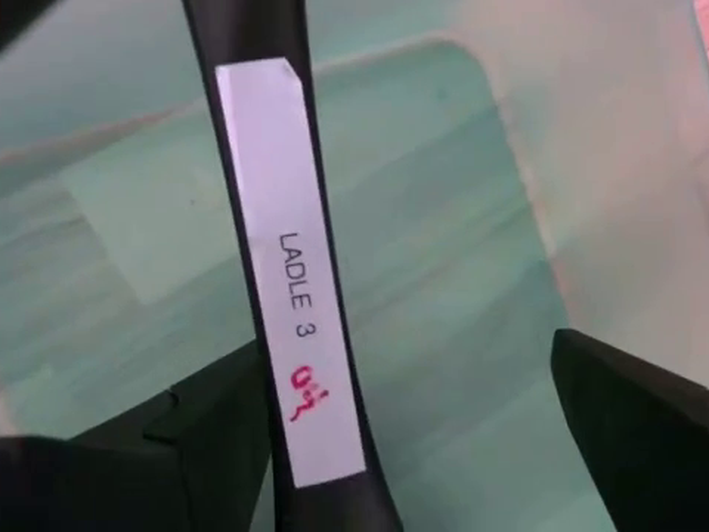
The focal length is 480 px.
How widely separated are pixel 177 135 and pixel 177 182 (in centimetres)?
1.4

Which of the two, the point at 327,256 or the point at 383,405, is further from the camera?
the point at 383,405

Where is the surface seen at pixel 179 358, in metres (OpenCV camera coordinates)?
(-0.052, 0.028, 0.146)

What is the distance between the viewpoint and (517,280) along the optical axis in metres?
0.164

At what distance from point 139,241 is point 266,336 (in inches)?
3.27

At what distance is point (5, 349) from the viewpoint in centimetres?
13.9

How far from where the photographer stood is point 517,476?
16.3 cm

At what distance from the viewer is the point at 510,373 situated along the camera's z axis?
0.536 ft

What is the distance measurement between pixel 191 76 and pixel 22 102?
0.153ft

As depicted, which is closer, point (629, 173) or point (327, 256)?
point (327, 256)

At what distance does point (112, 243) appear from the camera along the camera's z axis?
144 mm

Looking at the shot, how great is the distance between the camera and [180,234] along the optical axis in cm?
14.7

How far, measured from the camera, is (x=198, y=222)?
14.7cm

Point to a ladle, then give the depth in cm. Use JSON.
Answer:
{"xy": [294, 297], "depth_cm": 8.0}

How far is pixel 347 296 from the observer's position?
15.4 cm

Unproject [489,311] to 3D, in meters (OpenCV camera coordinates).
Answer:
(0.047, 0.016, 0.162)

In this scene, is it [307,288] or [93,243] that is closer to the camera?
[307,288]

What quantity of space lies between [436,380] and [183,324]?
8.2 centimetres
